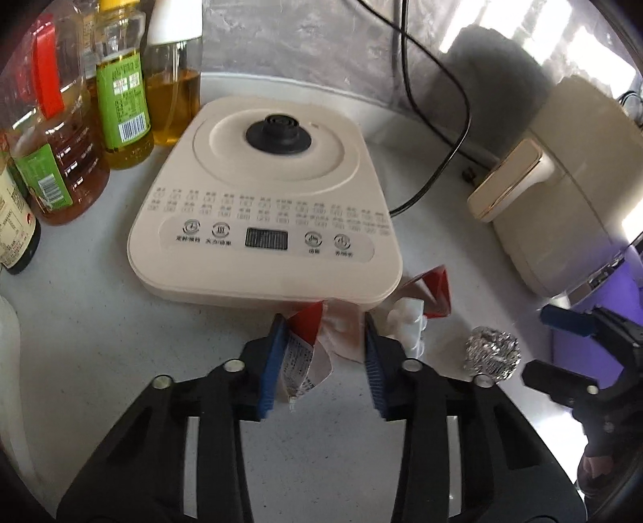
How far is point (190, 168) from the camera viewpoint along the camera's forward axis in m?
0.15

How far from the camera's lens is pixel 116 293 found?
0.12 metres

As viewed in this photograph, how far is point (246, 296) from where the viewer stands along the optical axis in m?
0.12

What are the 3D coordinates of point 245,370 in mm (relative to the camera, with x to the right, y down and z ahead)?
(-25, 38, 74)

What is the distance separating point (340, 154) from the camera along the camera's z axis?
20.1 centimetres

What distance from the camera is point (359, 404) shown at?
125 millimetres

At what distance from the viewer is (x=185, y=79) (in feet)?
0.51

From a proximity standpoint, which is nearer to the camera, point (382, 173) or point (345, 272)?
point (345, 272)

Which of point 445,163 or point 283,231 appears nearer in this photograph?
point 283,231

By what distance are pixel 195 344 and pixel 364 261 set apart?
10.9cm

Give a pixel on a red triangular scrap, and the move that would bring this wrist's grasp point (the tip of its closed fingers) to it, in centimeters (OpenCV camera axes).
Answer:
(434, 290), offset (7.8, -1.3, 2.5)

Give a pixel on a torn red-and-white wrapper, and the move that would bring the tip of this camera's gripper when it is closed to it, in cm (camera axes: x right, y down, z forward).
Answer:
[308,354], offset (-0.6, 1.1, -2.0)

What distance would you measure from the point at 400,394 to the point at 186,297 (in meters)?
0.11

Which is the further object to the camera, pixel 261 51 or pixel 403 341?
pixel 261 51

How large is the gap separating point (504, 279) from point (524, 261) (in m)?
0.03

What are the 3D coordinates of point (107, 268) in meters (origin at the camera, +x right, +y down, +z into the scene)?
(-0.143, 0.007, 0.121)

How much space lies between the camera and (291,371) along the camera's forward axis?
0.378 feet

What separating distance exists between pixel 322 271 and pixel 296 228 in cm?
3.1

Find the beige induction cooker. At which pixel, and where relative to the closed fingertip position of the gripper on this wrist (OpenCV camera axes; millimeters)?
[265,201], offset (-34, -70, 20)

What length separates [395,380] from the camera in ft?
0.24

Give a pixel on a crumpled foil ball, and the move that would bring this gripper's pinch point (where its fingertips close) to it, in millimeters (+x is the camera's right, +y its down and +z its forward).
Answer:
(490, 354), offset (118, 32, 2)
